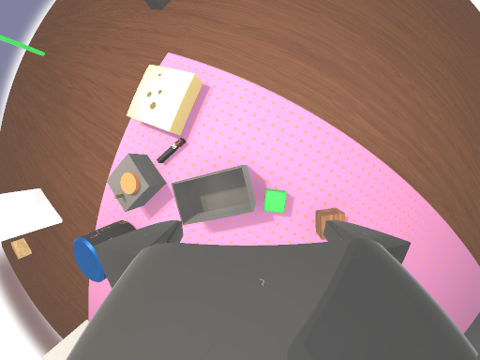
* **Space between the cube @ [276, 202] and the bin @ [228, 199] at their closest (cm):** 1.1
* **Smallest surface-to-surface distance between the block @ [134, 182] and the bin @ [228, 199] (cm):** 3.7
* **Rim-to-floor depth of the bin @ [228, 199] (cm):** 5.4
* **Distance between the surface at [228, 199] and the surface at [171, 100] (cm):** 16.1
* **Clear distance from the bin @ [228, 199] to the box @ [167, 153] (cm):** 4.7
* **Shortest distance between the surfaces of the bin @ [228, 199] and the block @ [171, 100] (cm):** 6.8
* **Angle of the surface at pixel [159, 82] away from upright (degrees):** 90
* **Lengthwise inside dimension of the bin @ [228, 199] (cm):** 8.7
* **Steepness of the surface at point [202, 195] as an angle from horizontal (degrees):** 0
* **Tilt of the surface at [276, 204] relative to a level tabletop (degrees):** 0
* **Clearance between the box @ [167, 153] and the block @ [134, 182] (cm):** 1.5
